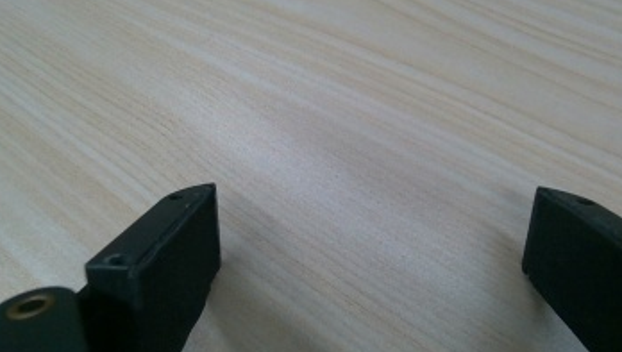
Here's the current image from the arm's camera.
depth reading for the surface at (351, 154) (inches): 4.7
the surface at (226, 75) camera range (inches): 5.4
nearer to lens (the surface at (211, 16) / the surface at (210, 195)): surface at (210, 195)
